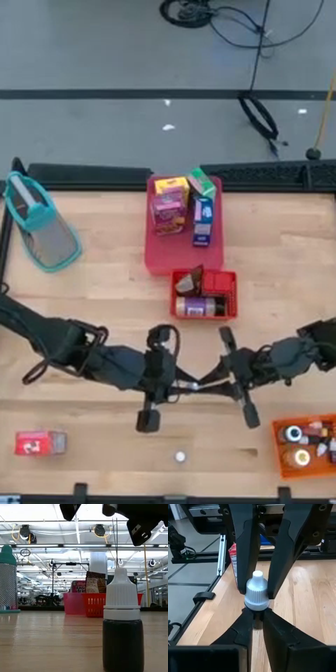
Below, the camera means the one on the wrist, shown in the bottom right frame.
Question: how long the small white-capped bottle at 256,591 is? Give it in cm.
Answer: Roughly 2.6 cm at its longest.

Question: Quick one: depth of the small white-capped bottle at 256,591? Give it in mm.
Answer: Its depth is about 92 mm.

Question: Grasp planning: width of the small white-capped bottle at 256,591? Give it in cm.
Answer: 1.3 cm or so.

